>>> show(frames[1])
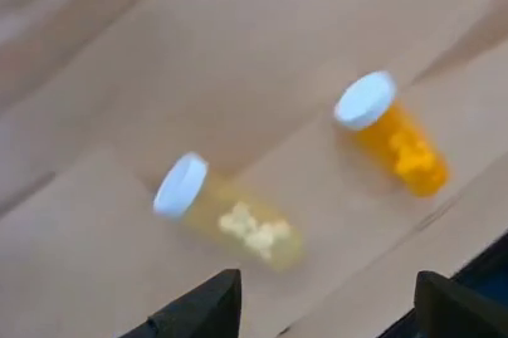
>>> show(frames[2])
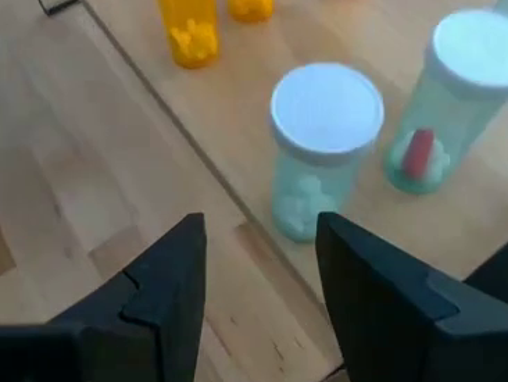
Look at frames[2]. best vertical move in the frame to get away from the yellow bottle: down
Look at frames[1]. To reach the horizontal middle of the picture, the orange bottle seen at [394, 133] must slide left.
